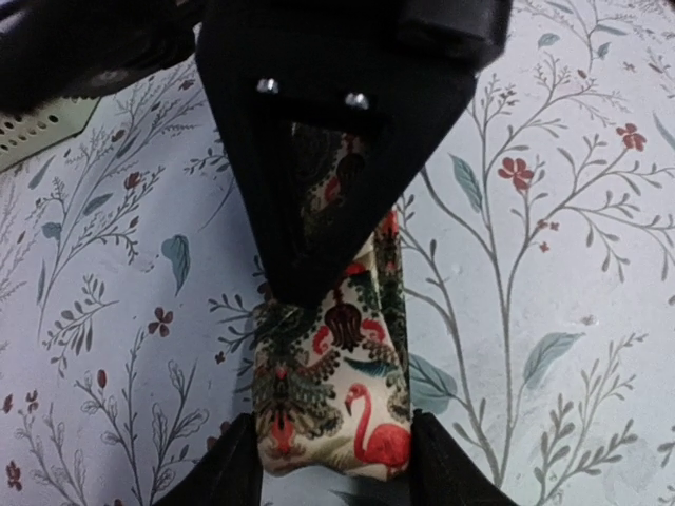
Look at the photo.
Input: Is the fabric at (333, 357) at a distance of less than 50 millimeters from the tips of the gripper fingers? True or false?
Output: True
